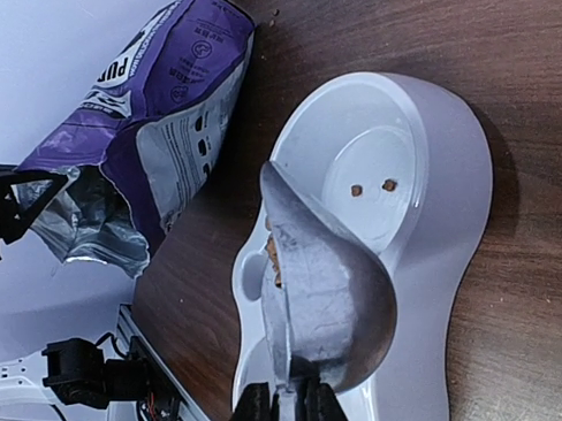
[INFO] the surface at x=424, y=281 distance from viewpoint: 7.6 inches
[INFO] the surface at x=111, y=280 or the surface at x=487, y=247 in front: the surface at x=487, y=247
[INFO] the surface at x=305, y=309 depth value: 3.6 inches
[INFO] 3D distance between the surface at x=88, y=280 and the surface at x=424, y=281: 25.4 inches
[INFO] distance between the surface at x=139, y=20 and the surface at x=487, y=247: 28.0 inches
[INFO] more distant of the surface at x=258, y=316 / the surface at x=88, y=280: the surface at x=88, y=280
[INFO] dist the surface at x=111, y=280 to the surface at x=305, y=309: 27.1 inches
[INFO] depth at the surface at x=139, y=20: 25.7 inches
